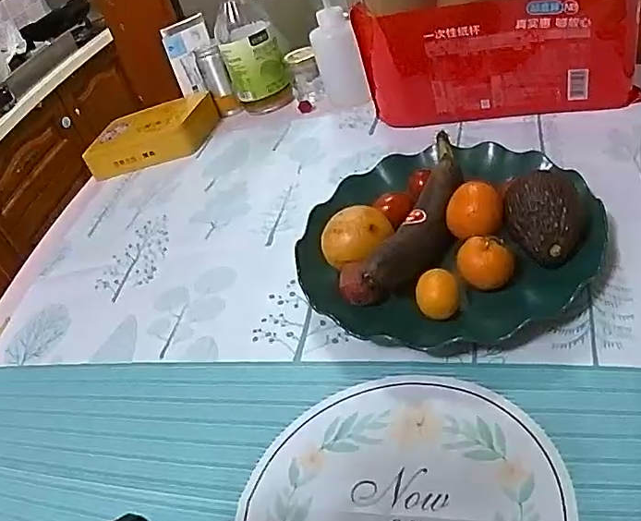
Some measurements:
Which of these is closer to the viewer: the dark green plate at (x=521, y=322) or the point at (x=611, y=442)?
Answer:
the point at (x=611, y=442)
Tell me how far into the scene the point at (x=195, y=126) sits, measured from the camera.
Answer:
around 74.5 centimetres
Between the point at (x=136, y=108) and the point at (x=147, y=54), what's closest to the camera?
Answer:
the point at (x=147, y=54)
